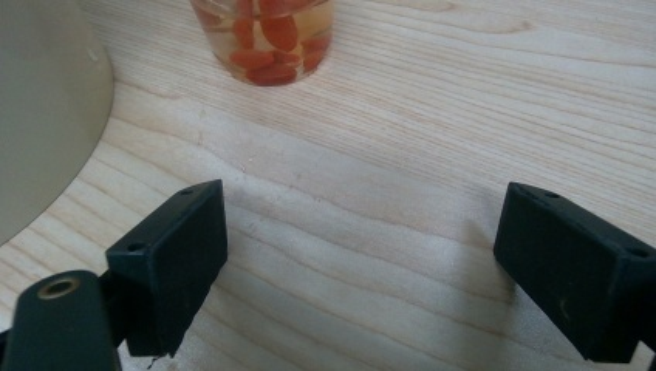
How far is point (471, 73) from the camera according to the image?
0.136m

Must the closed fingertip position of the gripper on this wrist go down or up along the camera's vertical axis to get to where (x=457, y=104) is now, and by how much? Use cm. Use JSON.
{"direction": "up", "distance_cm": 3.8}

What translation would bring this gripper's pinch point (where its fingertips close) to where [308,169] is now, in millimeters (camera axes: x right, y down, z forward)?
(-15, -12, 4)

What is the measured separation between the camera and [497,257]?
0.100 m

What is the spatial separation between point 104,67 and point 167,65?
0.023 m

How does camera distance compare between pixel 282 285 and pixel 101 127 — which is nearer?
pixel 282 285

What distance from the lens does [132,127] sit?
0.125 m

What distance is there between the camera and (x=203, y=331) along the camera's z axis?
0.093 metres

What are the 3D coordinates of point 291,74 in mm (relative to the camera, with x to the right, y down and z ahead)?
(-14, -43, 131)

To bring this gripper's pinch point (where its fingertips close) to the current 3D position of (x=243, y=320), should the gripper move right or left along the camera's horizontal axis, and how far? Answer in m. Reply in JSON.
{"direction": "left", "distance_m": 0.032}

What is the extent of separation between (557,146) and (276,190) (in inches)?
3.98

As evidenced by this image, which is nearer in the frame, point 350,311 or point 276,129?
point 350,311

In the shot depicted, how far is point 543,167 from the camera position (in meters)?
0.115

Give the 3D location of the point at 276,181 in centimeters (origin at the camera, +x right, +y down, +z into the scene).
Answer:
(-1.7, -0.1, 11.4)

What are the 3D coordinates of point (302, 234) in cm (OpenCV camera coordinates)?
(-0.8, 1.5, 10.6)

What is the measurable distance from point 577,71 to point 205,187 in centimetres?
15.0

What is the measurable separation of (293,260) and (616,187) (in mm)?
110

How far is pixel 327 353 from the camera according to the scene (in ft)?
0.296

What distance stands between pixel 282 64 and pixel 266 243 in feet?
0.219

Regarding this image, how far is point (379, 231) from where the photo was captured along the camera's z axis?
0.106 metres

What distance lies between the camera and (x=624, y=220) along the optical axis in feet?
0.349

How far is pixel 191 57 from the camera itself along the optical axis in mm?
141

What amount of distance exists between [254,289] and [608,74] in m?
0.159

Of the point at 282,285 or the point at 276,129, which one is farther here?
the point at 276,129

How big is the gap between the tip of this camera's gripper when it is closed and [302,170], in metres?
0.021
